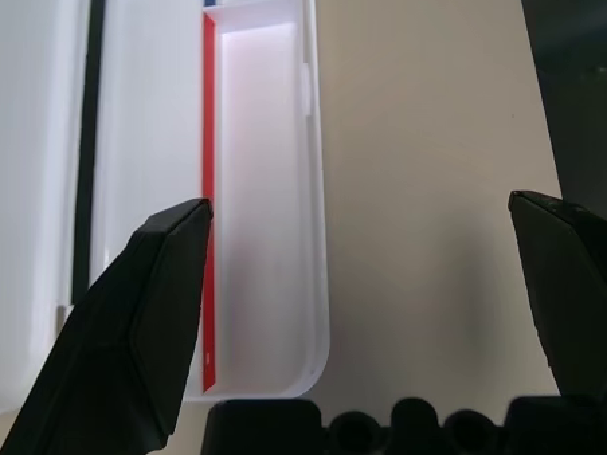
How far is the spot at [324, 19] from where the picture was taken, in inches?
7.6 inches
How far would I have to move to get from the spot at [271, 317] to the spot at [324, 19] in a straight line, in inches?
4.3 inches
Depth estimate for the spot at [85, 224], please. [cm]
18.4 centimetres
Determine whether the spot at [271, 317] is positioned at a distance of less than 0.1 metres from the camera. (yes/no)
No
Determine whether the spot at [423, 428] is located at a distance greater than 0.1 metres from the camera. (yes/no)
No
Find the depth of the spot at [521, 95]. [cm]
17.1 centimetres
